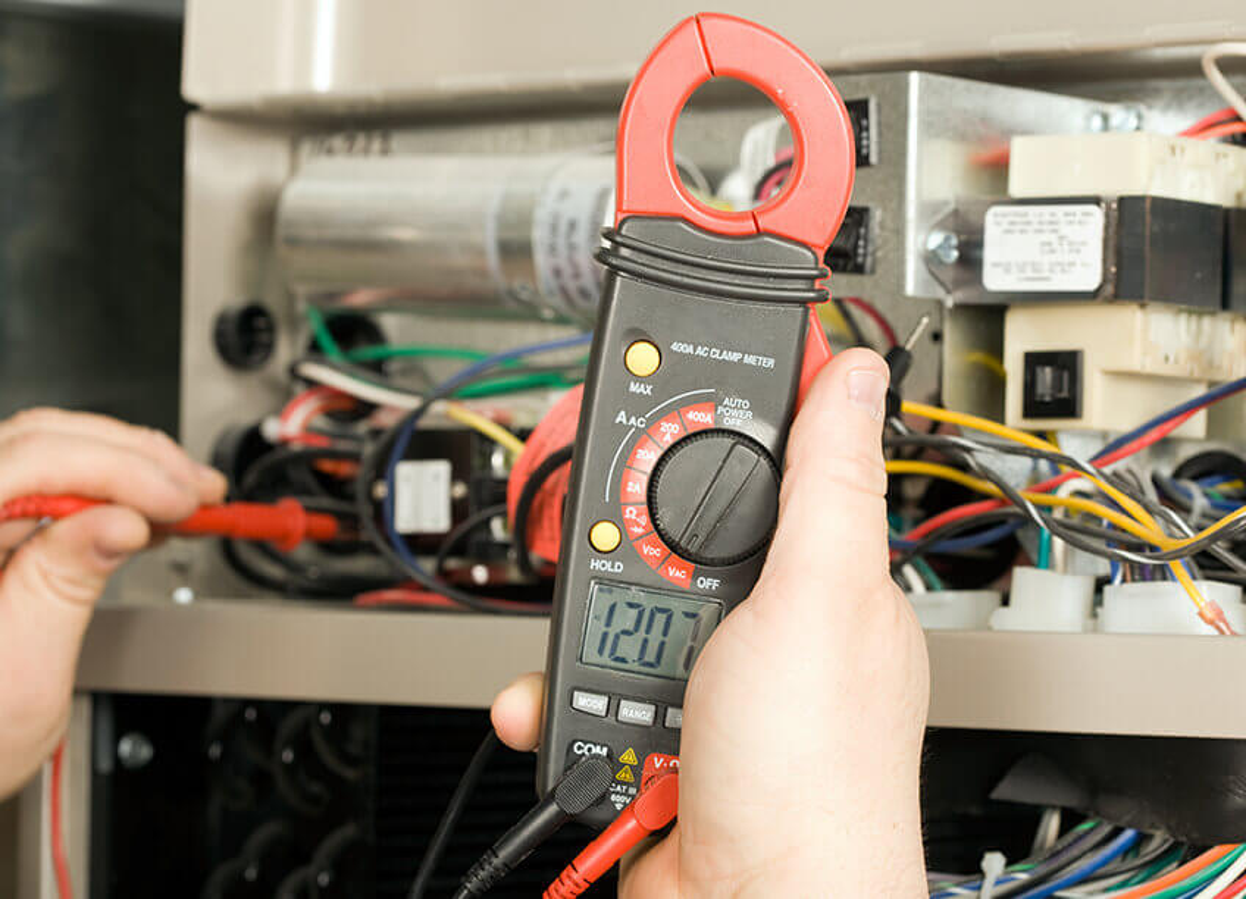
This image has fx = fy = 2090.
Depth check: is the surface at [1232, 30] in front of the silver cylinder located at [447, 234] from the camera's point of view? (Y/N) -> Y
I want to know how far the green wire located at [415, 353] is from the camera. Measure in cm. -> about 78.9 cm
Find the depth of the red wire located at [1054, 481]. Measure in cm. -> about 62.0 cm
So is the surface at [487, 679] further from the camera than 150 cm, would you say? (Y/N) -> N
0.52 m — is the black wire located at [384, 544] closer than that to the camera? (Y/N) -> N
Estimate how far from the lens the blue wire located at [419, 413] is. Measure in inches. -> about 27.7 in
